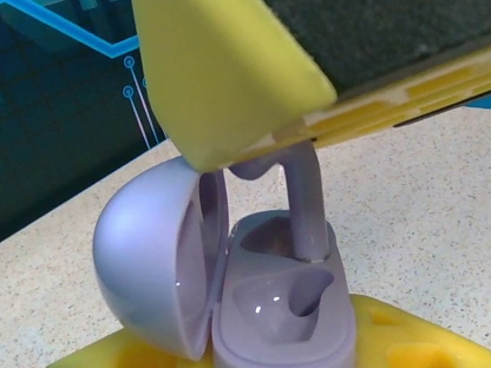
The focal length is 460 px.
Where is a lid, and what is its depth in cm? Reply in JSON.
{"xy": [159, 237], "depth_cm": 5.7}
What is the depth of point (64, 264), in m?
0.47
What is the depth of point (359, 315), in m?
0.07
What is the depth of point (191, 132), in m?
0.06
